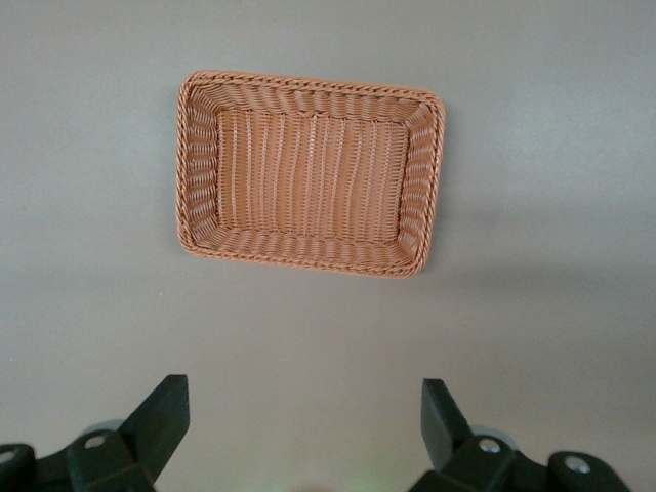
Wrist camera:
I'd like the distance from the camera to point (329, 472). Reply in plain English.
Its depth is about 67.4 cm.

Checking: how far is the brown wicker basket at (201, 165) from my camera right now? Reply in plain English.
I'd estimate 55.7 cm.

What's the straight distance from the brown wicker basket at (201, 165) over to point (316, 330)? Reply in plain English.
Around 30.0 cm.

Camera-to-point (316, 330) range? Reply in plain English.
The camera is 62.6 cm from point (316, 330).

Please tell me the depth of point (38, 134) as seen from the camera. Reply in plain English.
Estimated at 58.8 cm.

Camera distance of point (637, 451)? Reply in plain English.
The depth is 63.7 cm.

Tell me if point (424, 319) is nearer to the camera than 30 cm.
No

